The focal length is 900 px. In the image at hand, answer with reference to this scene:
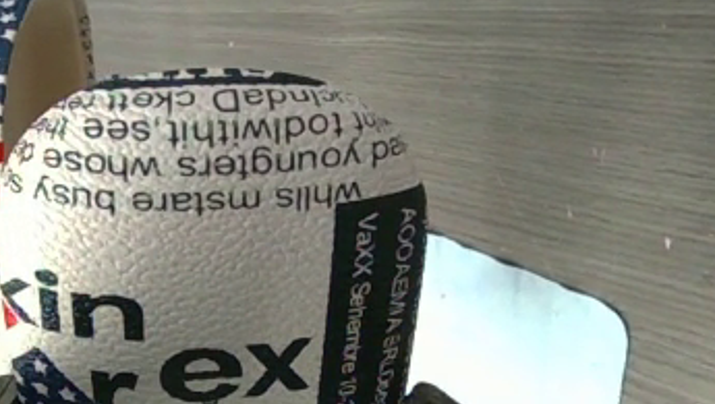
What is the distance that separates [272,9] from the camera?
402mm

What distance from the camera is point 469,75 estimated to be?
0.319m

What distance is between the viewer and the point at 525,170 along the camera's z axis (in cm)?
30.8

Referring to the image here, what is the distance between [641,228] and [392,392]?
16.3 cm

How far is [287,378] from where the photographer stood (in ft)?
0.408

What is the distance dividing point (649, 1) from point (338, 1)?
0.136 m

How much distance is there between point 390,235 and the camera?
0.121 meters

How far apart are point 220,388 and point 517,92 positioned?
204 millimetres

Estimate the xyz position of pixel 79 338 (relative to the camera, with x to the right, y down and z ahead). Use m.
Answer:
(-0.037, 0.018, 0.114)

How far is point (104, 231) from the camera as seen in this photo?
0.356 ft

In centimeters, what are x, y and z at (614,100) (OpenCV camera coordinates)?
(7.3, -2.9, 27.7)

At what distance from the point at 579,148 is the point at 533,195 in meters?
0.025

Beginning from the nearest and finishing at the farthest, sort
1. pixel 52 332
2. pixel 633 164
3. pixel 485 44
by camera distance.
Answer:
pixel 52 332
pixel 633 164
pixel 485 44

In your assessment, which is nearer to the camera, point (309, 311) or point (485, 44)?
point (309, 311)

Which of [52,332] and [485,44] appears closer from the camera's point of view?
[52,332]

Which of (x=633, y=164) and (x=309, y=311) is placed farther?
(x=633, y=164)

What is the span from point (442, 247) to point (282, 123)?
0.240 metres

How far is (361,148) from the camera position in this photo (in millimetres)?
117

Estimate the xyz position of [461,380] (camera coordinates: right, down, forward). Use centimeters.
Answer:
(3.9, 7.0, 35.3)

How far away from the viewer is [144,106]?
10.8 centimetres

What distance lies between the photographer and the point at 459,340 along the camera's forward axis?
350 millimetres

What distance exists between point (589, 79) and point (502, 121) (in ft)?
0.120

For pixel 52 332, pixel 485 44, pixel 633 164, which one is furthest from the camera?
pixel 485 44
